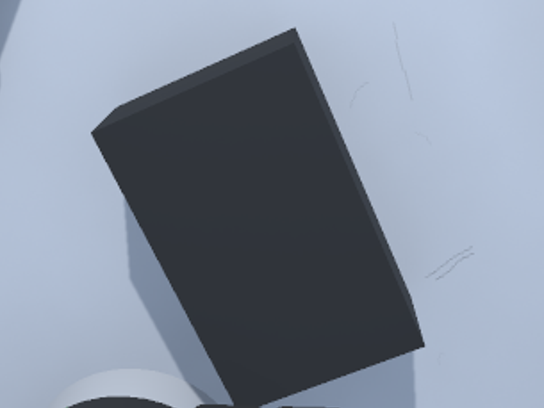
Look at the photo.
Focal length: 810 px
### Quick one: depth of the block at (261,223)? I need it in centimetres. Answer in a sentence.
The depth of the block at (261,223) is 19.4 centimetres.

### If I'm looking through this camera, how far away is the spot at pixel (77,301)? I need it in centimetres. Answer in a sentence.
From the viewpoint of this photo, the spot at pixel (77,301) is 23.4 centimetres away.

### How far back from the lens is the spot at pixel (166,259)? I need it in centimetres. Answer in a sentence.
The depth of the spot at pixel (166,259) is 19.8 centimetres.

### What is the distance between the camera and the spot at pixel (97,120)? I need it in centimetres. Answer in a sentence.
Measured from the camera, the spot at pixel (97,120) is 21.6 centimetres away.

